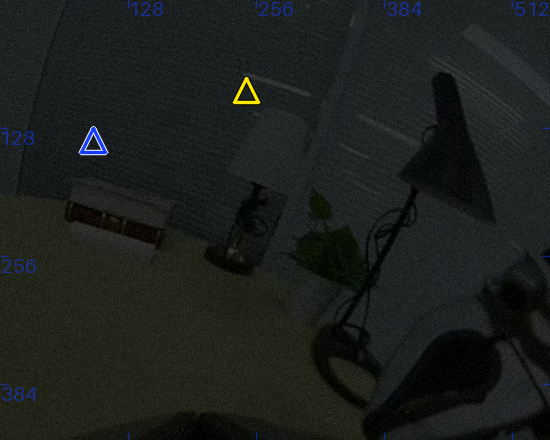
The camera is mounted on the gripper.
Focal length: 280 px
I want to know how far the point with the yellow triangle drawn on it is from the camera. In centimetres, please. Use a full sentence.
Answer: The camera sees the point with the yellow triangle drawn on it at a depth of 92.2 cm.
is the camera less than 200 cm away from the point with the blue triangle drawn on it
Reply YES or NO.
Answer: YES.
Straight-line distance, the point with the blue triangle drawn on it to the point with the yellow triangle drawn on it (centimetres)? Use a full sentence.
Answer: The direct distance between the point with the blue triangle drawn on it and the point with the yellow triangle drawn on it works out to 58.3 cm.
